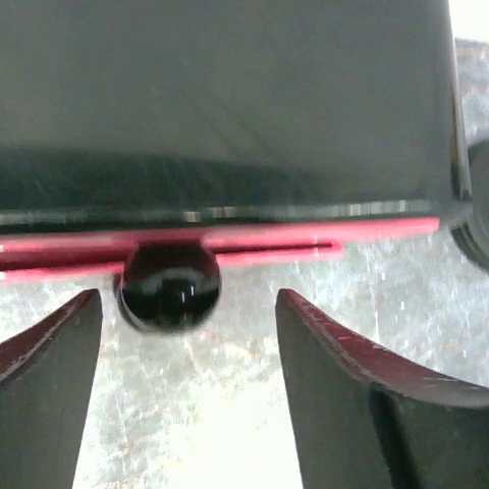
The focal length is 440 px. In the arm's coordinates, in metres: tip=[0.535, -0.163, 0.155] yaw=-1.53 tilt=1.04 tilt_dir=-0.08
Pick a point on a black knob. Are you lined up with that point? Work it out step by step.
Black knob: pixel (170, 279)
Going straight down, the gripper lands at: (188, 301)
Gap right in the picture: about -0.010 m
Gap up in the picture: about 0.005 m
Picture right, in the arm's axes = (cos(yaw), sin(yaw)) = (cos(-1.53), sin(-1.53)) = (0.041, -0.999)
Picture up, in the arm's axes = (-sin(yaw), cos(yaw)) = (0.999, 0.041)
Move = gap right * picture right + gap up * picture up = -0.010 * (0.041, -0.999) + 0.005 * (0.999, 0.041) = (0.005, 0.010) m
New position = tip + move = (0.535, -0.163) + (0.005, 0.010) = (0.540, -0.153) m
Length of the move = sqrt(0.005^2 + 0.010^2) = 0.011 m
Lined up (within 0.02 m)? 0.011 < 0.02, so yes
